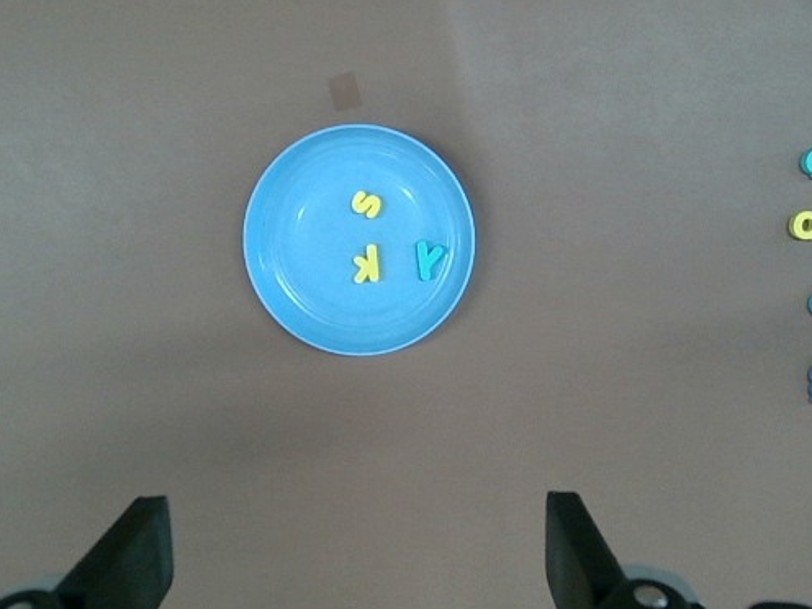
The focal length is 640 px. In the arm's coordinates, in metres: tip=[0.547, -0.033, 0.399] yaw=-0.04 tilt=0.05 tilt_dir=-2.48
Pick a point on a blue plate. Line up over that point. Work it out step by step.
Blue plate: at (284, 305)
Where the gripper would land: (408, 280)
Offset right in the image ≈ -0.110 m
Offset up in the image ≈ -0.019 m
Image right, in the arm's axes = (cos(yaw), sin(yaw)) = (cos(-0.04), sin(-0.04)) = (0.999, -0.040)
Image up, in the arm's axes = (-sin(yaw), cos(yaw)) = (0.040, 0.999)
Move = offset right · image right + offset up · image up = -0.110 · (0.999, -0.040) + (-0.019) · (0.040, 0.999) = (-0.111, -0.015) m
New position = tip + move = (0.547, -0.033) + (-0.111, -0.015) = (0.436, -0.048) m
Distance to move = √((-0.111)² + (-0.015)²) = 0.112 m
Lined up before the move (within 0.02 m)? 0.112 ≥ 0.02, so no
